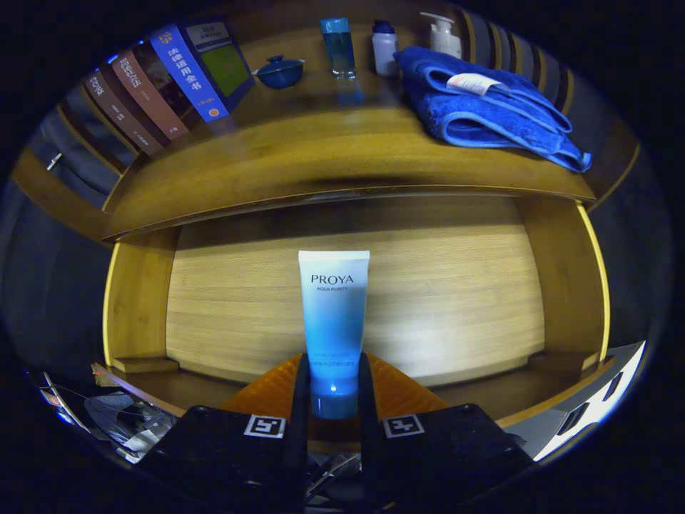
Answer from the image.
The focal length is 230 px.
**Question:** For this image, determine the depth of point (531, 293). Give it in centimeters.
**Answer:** 21.3 centimeters

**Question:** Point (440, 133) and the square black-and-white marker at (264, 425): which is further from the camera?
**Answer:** point (440, 133)

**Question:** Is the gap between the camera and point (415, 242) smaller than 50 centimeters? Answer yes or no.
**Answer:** yes

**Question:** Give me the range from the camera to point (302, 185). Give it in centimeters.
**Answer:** 14.9 centimeters

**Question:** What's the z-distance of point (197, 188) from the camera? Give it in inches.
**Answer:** 6.5 inches

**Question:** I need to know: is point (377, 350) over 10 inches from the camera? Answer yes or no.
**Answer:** no

